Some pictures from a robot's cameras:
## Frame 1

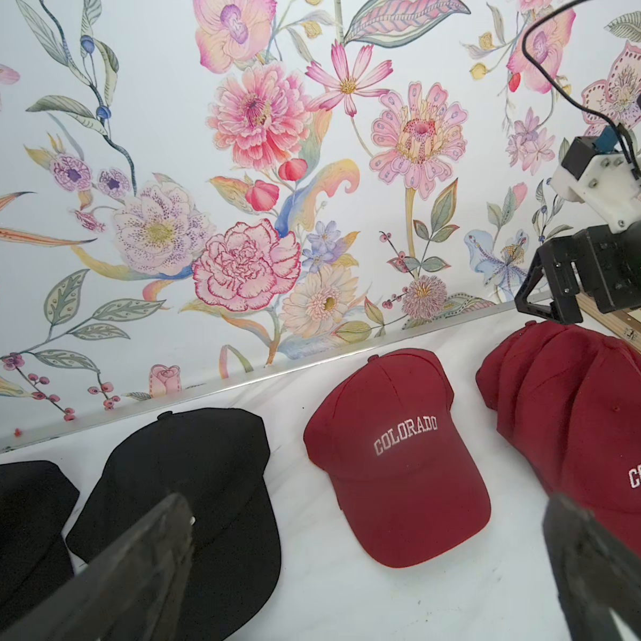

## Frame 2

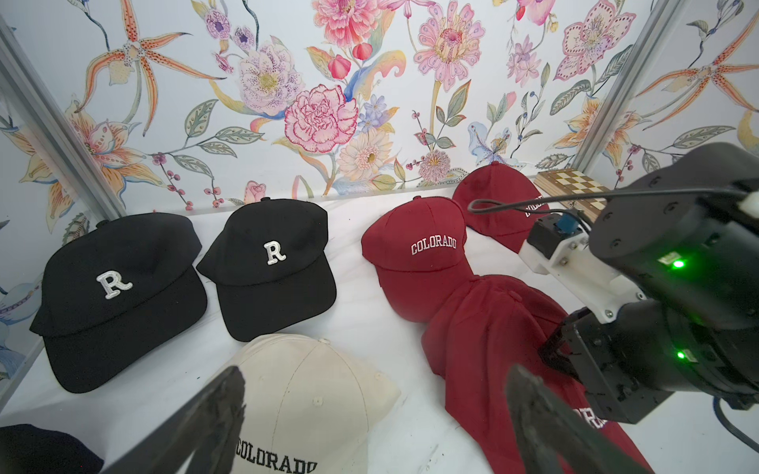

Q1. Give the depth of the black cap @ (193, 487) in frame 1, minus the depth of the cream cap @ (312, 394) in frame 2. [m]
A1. 0.120

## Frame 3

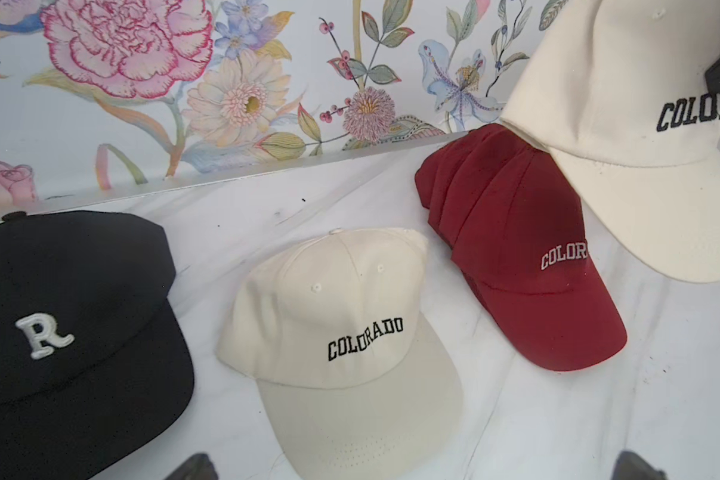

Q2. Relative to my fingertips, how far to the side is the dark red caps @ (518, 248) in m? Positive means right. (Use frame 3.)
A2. +0.108

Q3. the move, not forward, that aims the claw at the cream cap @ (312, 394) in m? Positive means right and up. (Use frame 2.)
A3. (-0.055, -0.137)

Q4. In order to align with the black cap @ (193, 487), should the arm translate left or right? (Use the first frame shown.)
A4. left

